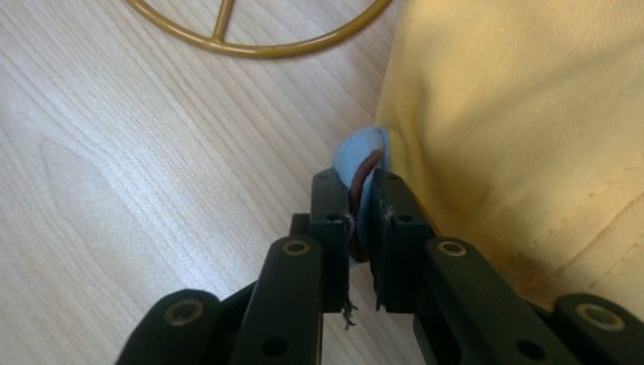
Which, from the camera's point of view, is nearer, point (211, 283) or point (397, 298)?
point (397, 298)

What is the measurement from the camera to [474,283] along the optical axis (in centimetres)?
6.1

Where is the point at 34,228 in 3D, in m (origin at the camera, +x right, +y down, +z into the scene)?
(-0.120, 0.020, 0.137)

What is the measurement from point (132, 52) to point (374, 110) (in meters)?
0.113

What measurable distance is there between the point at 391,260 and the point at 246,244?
84 millimetres

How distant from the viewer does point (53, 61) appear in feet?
0.472

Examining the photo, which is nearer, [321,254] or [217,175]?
[321,254]

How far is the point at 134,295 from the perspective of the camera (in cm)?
13.8

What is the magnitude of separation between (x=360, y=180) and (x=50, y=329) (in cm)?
14.1

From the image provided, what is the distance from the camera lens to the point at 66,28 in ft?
0.478

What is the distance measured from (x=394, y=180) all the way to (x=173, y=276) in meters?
0.104

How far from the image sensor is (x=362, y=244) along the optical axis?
0.321 ft

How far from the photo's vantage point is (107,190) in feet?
0.463

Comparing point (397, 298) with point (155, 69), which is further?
point (155, 69)

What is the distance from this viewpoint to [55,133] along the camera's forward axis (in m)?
0.141

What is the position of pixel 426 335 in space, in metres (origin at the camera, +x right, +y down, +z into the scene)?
(0.023, 0.033, 0.071)

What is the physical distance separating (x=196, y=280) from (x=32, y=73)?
0.115 metres

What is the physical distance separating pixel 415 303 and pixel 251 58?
0.126 metres

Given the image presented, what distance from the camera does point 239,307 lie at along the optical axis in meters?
0.066

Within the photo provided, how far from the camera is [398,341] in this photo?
0.486 feet

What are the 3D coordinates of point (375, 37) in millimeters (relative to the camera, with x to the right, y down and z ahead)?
(27, -71, 161)
